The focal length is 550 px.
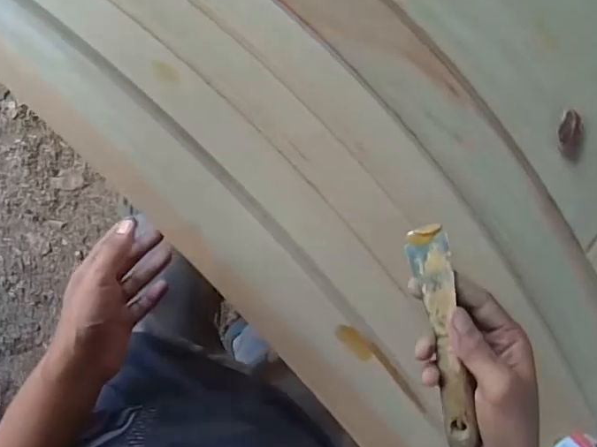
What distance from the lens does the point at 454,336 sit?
14.36 inches

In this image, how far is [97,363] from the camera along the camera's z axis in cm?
41.1

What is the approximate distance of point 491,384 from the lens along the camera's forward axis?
1.129 ft

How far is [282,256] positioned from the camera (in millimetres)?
523

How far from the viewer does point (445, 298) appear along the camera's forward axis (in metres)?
0.381

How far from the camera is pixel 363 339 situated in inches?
21.03

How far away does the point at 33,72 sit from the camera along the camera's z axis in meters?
0.475

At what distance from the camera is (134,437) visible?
1.281 ft
